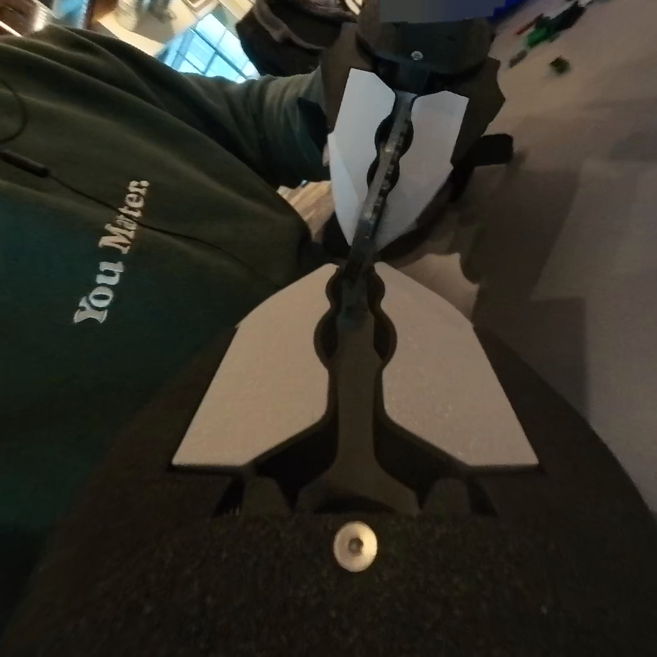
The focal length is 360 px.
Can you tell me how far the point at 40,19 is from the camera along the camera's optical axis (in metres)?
3.31

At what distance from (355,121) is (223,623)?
18.4 centimetres

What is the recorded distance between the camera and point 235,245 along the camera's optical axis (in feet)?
0.99

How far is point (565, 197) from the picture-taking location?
0.19 metres

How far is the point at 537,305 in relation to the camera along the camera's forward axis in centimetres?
17.3

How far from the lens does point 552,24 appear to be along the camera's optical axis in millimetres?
266

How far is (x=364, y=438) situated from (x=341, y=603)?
18.6 cm

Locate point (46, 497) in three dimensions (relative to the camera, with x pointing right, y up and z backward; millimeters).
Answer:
(-147, -87, -216)

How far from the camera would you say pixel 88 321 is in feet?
0.78

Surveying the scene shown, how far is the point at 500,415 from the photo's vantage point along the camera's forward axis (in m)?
0.07

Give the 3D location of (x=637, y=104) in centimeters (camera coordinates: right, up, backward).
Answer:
(17.0, 12.3, -17.5)

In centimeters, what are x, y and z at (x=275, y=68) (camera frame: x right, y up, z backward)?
(-17.5, 88.3, -115.7)

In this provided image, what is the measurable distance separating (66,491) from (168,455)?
19.7 cm

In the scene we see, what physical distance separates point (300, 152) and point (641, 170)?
1.036 ft

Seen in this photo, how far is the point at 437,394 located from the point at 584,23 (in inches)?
13.56

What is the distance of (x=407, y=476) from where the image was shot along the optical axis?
0.08 metres

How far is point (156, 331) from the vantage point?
24.9 centimetres
